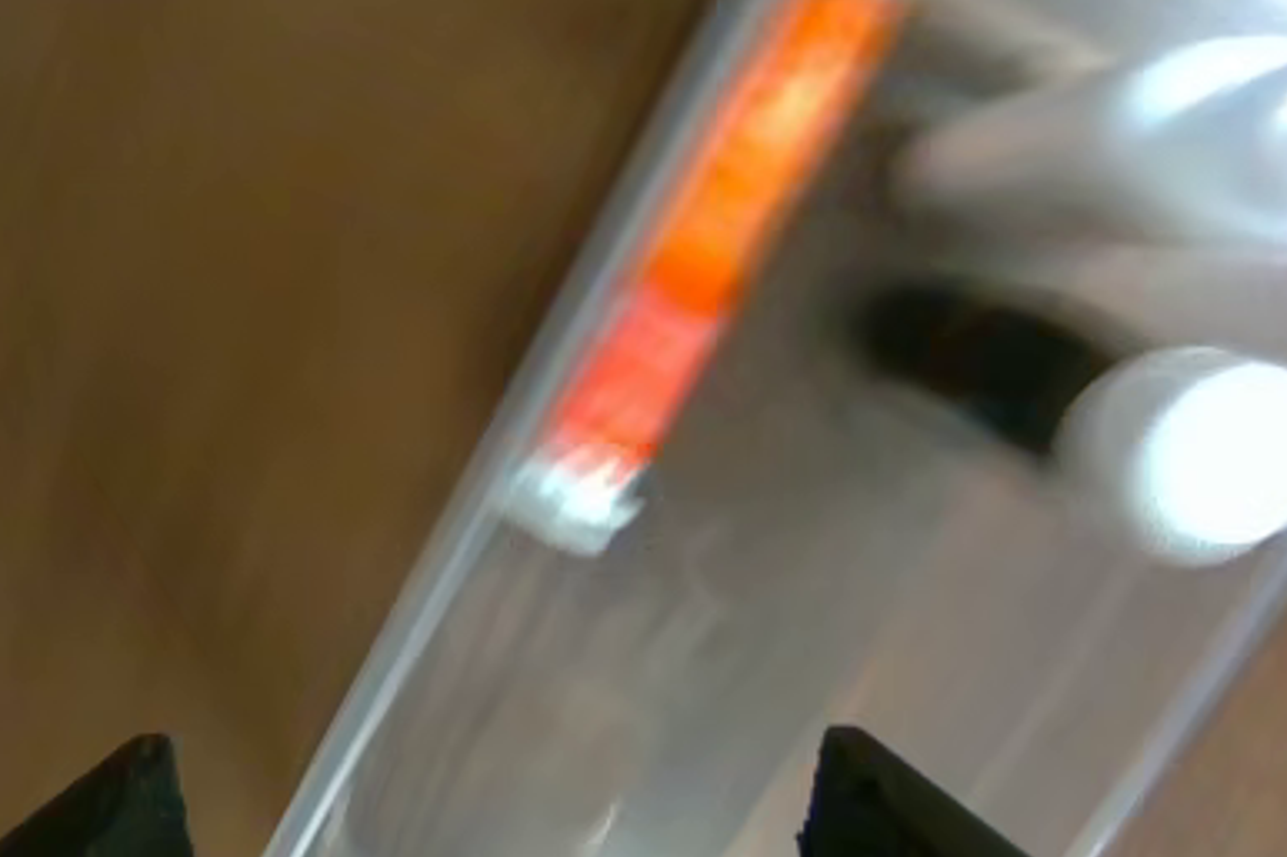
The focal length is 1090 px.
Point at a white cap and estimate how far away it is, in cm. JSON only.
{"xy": [1205, 441], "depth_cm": 17.3}
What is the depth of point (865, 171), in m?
0.276
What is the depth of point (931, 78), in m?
0.271
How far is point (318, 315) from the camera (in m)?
0.287
